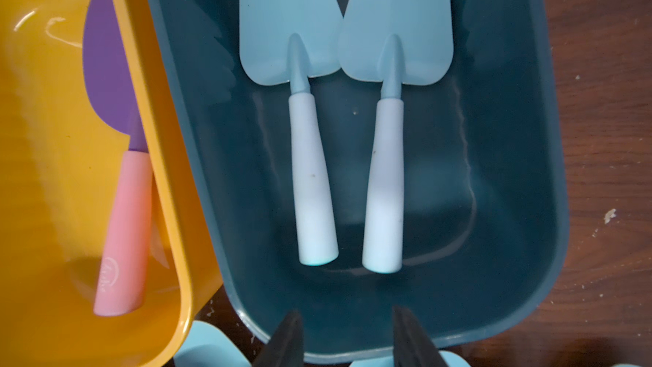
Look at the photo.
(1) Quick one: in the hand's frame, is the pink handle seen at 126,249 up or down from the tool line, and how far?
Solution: 0.9 inches down.
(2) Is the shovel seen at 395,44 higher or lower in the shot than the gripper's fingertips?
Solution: Higher.
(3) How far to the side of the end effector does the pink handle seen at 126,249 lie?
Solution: 5.4 inches to the left.
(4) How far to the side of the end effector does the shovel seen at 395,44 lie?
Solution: 1.5 inches to the right.
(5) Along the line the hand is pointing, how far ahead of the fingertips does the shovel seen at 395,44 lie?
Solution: About 4.3 inches.
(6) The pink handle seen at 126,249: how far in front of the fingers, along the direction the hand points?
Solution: About 2.6 inches.
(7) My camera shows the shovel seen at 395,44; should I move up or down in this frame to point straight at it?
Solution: Up.
